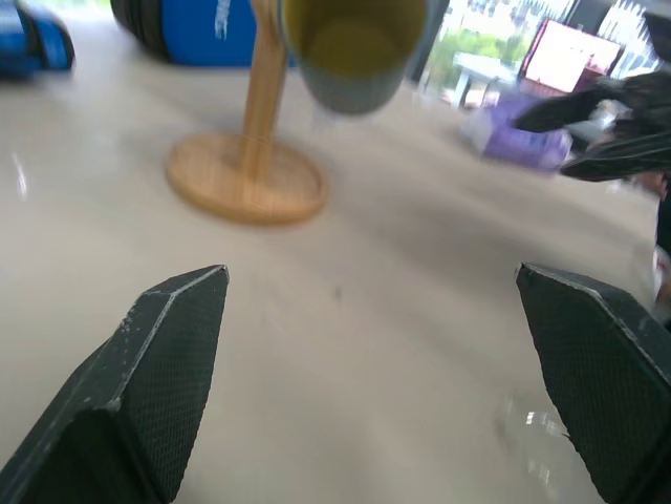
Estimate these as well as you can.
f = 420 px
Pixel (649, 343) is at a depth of 6.1cm.
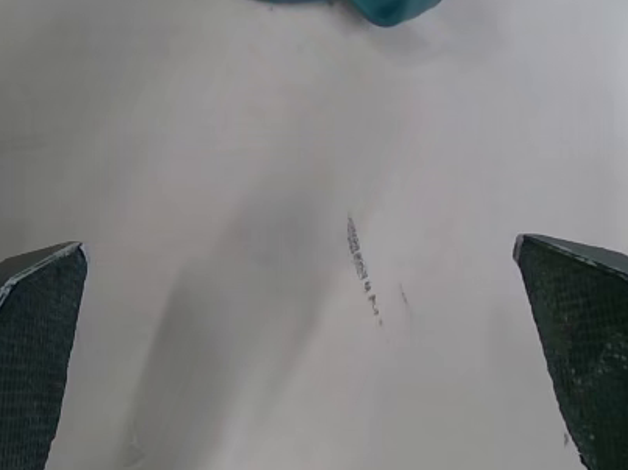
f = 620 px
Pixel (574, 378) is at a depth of 9.0cm.
